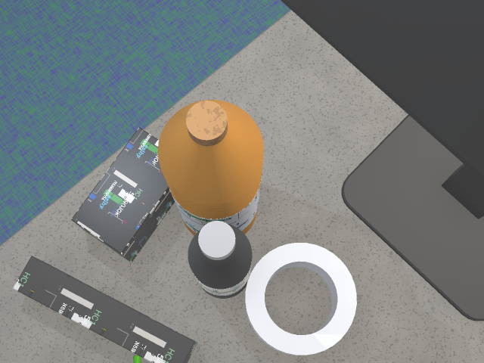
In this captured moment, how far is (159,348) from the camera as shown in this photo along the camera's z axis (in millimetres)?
752

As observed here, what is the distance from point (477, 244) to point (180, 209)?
34.2cm

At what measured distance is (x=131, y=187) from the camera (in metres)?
0.765

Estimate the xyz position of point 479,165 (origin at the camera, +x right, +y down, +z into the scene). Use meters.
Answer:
(0.224, -0.015, 0.694)

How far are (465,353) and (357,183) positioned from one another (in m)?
0.218

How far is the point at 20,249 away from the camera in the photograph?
0.825 m

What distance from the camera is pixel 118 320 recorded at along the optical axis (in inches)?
29.87

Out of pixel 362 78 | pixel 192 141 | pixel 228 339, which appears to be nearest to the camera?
pixel 192 141

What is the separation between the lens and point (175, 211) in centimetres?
83.5

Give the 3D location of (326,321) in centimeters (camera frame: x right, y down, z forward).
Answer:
(9.2, 15.3, 80.4)

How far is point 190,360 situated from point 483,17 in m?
0.474

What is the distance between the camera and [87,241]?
0.827m

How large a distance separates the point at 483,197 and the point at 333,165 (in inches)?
6.72

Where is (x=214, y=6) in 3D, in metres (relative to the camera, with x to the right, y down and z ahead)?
(-0.061, -0.385, 1.622)

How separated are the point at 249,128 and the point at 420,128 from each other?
1.056 feet

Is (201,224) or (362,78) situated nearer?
(201,224)

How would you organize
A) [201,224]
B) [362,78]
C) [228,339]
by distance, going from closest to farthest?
[201,224]
[228,339]
[362,78]

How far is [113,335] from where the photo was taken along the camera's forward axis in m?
0.755

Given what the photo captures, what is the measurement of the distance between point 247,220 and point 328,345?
0.499ft

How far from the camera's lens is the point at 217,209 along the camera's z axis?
63.1 cm

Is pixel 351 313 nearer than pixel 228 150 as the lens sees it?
No

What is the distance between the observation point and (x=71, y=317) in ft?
2.491

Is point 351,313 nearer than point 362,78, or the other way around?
point 351,313
